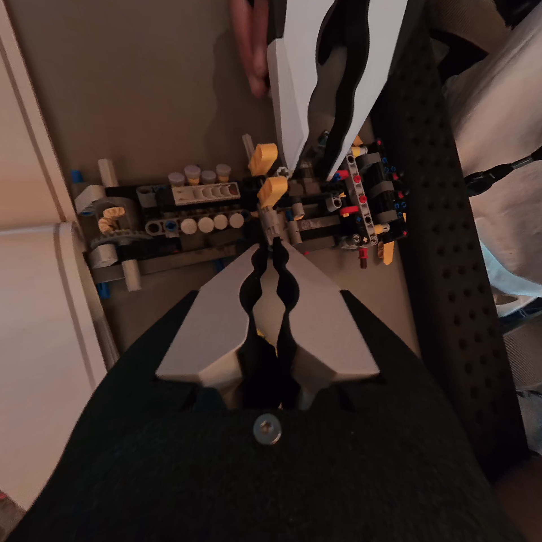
Operator: What's the camera depth reading for the spot at (x=417, y=84), in cm? Number only.
Robot: 22.6
Operator: Estimate the true distance between the spot at (x=94, y=201) and the spot at (x=399, y=380). (Unit: cm) Number only.
Robot: 14.9
Operator: what depth is the spot at (x=276, y=114) at
(Unit: cm) Number only.
Robot: 13.1
Operator: Quick one: depth of the spot at (x=94, y=201), in cm? Number only.
Robot: 11.4
Operator: What distance separates the spot at (x=365, y=28) from the camera, in cm? Number only.
Robot: 11.7
